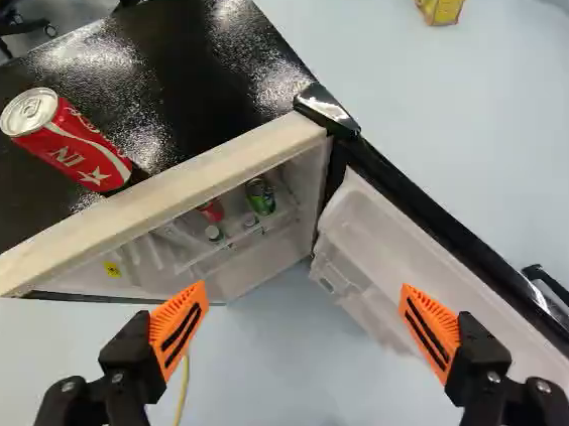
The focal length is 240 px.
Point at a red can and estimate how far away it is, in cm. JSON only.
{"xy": [38, 120], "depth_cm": 20.2}
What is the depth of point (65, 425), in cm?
8.4
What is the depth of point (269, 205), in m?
0.668
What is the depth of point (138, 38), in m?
0.373
